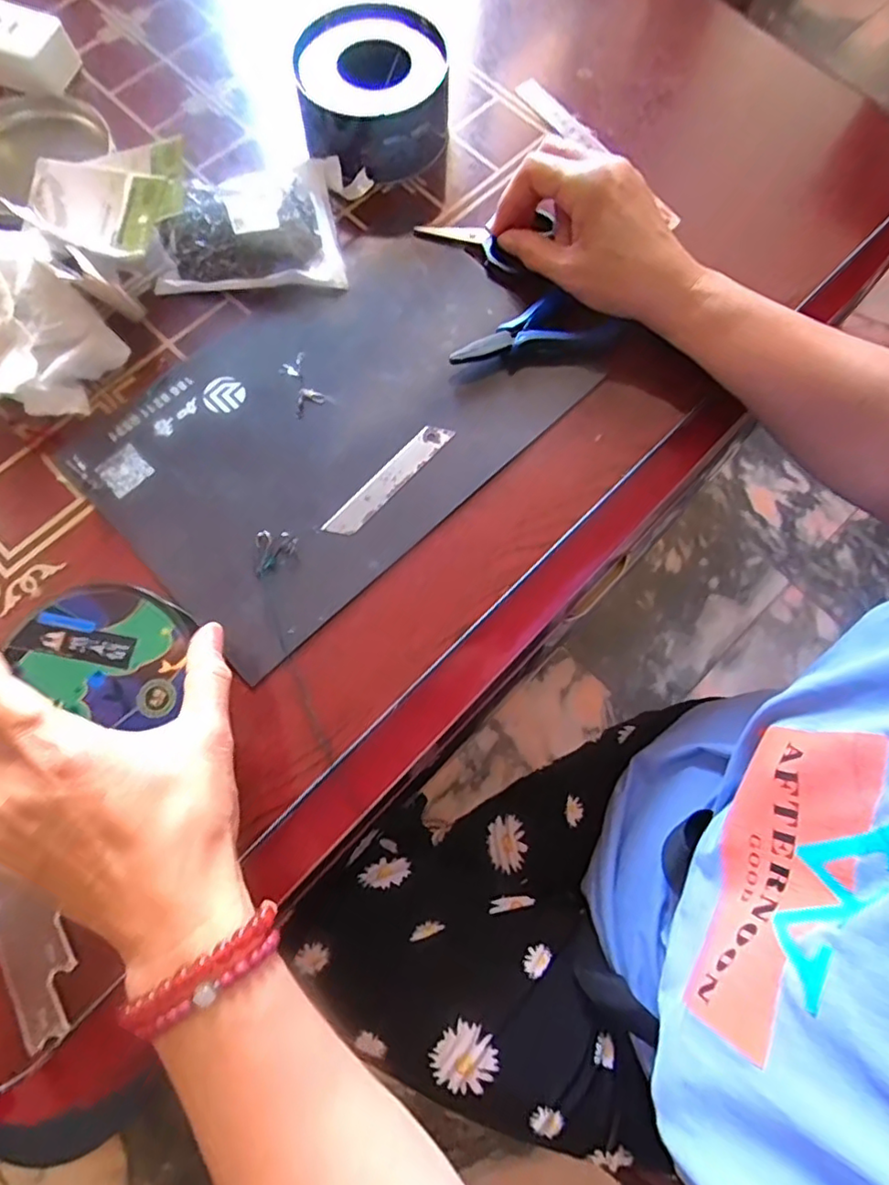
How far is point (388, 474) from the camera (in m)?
0.383
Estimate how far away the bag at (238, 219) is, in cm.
41.6
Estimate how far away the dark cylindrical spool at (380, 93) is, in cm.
42.7
